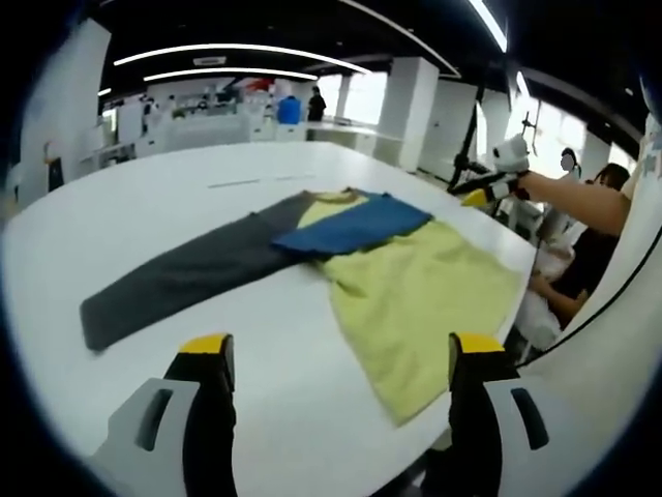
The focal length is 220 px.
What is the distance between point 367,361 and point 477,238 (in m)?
0.414

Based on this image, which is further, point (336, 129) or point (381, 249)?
point (336, 129)

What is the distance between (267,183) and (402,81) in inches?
171.06

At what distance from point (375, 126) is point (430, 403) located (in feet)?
17.553

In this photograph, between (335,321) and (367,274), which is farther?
(367,274)

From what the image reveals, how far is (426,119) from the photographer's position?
3748 millimetres

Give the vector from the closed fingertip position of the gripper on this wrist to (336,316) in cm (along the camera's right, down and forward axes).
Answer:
(0.0, 2.2, 8.9)

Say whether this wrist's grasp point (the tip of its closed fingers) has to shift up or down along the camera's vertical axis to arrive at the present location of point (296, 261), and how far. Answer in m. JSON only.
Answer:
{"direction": "up", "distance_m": 0.029}

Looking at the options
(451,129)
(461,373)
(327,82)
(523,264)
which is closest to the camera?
(461,373)

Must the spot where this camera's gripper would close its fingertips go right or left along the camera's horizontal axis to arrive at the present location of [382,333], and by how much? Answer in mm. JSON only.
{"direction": "right", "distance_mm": 44}

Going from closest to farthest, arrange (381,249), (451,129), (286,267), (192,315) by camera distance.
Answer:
(192,315)
(286,267)
(381,249)
(451,129)

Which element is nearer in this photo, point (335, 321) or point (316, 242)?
point (335, 321)

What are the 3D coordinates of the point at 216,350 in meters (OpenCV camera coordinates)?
(-0.057, 0.049, 0.082)

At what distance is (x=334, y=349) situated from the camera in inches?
7.16

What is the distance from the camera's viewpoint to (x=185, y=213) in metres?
0.325

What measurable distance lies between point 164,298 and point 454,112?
5.260 metres

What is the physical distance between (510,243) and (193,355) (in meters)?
0.652

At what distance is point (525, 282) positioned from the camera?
1.046 feet

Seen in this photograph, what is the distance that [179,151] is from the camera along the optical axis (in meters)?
0.732

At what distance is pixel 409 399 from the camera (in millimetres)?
146

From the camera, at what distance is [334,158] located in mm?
827

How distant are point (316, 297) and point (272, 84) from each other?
22.919 ft

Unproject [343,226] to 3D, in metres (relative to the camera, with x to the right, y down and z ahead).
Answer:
(0.007, -0.029, 0.348)

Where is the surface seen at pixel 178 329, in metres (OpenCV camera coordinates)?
(-0.154, 0.081, 0.156)

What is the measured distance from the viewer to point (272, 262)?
25.9 centimetres

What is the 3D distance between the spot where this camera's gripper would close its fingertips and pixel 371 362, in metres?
0.079

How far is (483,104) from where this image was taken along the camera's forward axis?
121.76 inches
